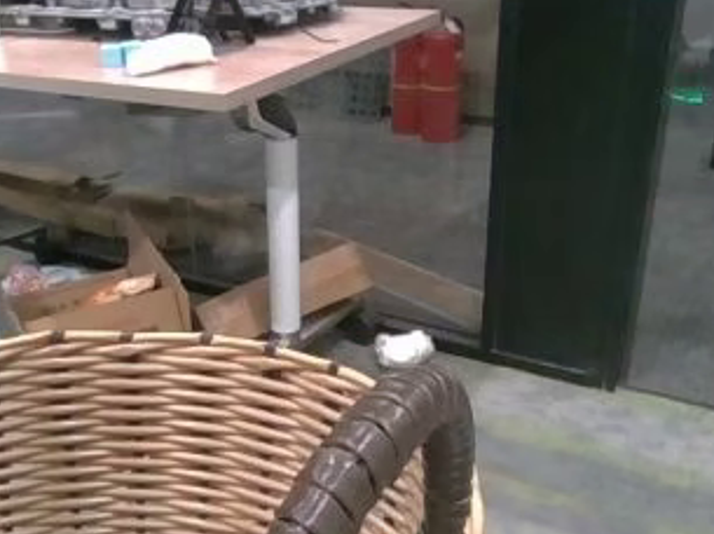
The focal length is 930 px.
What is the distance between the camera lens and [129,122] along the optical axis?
2339 mm

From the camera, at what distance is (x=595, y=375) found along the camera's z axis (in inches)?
76.84

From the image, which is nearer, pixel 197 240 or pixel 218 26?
pixel 218 26

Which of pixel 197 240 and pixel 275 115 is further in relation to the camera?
pixel 197 240

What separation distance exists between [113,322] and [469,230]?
79.9 cm

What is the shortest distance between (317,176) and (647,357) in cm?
79.8

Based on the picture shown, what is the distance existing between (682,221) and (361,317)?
0.702 meters

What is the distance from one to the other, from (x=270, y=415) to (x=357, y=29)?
1307 millimetres

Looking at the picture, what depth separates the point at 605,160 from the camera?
70.09 inches

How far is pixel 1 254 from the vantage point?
2.380 meters

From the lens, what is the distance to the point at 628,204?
1.793 metres

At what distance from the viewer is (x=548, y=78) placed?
177.1cm

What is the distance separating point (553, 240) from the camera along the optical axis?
188.2 centimetres

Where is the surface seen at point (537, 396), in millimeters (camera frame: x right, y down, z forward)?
(360, 266, 1928)

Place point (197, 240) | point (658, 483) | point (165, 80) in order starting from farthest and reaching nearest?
1. point (197, 240)
2. point (658, 483)
3. point (165, 80)

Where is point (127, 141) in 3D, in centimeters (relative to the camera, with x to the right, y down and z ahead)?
(-59.2, -32.3, 235.4)

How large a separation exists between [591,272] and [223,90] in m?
0.921

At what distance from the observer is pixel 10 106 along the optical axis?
8.244 feet

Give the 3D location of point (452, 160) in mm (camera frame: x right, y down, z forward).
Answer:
(190, -216, 1965)

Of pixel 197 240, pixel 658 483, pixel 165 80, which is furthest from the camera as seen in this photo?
pixel 197 240

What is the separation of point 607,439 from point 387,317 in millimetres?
583

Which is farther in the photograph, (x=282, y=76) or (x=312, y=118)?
(x=312, y=118)

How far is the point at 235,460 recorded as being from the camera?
1.354ft
